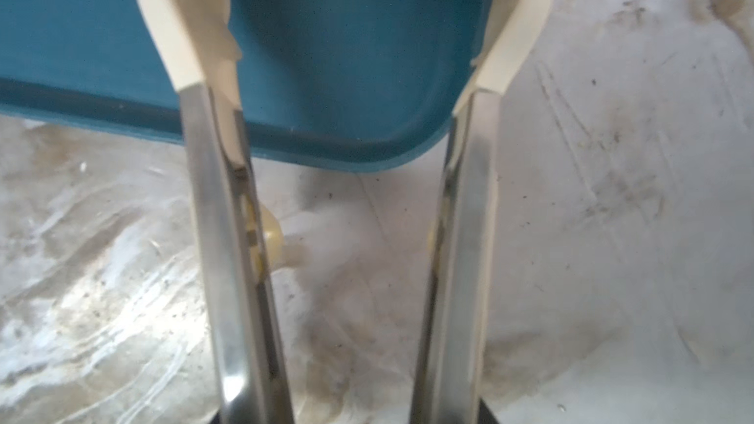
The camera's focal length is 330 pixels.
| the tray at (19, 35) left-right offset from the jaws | Left 4 inches |
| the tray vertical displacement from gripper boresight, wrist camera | Up 3 inches |
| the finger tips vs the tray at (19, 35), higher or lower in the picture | Lower |
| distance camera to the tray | 4 inches |
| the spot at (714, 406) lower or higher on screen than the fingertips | Lower |
